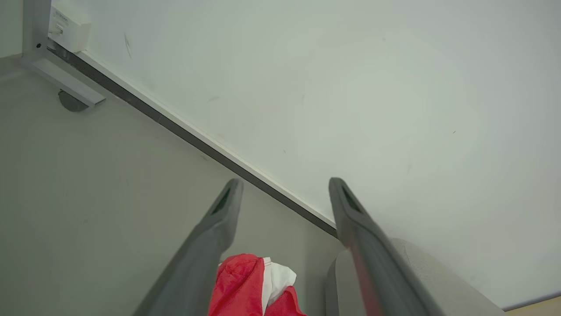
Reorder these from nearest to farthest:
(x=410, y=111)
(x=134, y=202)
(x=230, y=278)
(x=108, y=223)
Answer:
(x=230, y=278)
(x=108, y=223)
(x=134, y=202)
(x=410, y=111)

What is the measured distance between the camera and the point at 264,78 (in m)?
0.599

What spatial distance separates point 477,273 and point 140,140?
1.602 meters

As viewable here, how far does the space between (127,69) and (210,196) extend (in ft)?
1.494

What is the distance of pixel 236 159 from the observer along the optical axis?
768mm

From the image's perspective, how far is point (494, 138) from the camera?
0.624 meters

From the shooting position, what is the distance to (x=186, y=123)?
702mm

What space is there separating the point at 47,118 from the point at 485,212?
1.428m

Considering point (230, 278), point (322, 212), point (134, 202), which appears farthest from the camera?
point (322, 212)

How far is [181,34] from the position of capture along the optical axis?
1.814 feet

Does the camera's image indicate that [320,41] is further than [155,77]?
No

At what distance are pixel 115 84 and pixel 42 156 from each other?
0.994ft

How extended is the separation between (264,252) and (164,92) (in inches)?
23.34

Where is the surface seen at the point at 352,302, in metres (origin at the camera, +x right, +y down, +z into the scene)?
(0.194, 0.364, 0.571)

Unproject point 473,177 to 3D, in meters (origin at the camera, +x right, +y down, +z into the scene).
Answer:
(0.663, 0.033, 0.713)

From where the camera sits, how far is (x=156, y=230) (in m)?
0.518

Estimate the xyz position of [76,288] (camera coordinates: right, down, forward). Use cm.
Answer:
(-37.1, 21.9, 36.7)

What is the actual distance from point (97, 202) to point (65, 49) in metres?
0.472

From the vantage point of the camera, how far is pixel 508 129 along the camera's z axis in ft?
1.975

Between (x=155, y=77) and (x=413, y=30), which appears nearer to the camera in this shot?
(x=413, y=30)

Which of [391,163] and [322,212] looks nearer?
[391,163]

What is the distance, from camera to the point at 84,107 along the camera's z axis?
55.3 centimetres

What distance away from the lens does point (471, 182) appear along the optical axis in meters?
0.724
